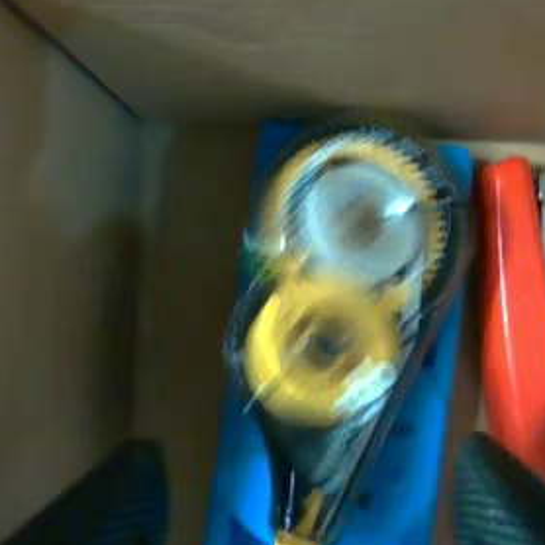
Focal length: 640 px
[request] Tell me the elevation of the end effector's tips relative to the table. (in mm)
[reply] 64 mm
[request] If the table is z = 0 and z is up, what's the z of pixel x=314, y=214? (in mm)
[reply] 29 mm
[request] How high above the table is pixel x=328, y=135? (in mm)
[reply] 26 mm
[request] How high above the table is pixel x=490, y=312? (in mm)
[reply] 0 mm
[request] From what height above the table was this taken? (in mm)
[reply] 159 mm
